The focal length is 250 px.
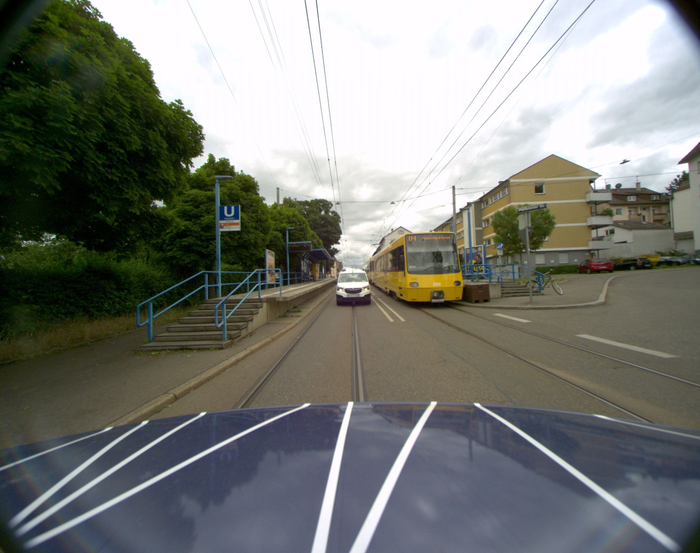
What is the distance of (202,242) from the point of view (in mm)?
10033

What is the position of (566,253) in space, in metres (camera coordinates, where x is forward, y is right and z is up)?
(28.81, 25.18, 3.07)

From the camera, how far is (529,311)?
28.8 feet

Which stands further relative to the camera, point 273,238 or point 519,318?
point 273,238

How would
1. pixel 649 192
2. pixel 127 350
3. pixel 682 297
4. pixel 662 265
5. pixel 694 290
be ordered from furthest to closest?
pixel 649 192, pixel 662 265, pixel 694 290, pixel 682 297, pixel 127 350

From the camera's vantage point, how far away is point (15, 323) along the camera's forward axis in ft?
18.0

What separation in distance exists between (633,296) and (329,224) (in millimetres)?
37158

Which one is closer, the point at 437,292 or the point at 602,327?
the point at 602,327

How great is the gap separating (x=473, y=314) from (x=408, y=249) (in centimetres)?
381

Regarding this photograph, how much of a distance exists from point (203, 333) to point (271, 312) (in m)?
2.65

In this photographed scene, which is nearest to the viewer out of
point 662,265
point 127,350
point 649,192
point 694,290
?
point 127,350

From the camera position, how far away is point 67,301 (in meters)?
6.68

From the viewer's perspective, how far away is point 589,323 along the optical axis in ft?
22.6

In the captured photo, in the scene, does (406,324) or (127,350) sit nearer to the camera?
(127,350)

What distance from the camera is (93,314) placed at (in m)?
7.37

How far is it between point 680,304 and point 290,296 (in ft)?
45.4

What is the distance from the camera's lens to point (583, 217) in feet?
93.8

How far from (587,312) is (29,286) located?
52.1ft

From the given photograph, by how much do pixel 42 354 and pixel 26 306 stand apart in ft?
4.82

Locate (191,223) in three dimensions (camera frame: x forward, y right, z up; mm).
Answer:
(9982, -6475, 2244)

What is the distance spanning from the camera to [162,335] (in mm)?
7337

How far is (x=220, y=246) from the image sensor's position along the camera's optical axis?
33.4 feet

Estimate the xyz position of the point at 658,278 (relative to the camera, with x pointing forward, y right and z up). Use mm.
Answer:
(15146, 18920, 31)
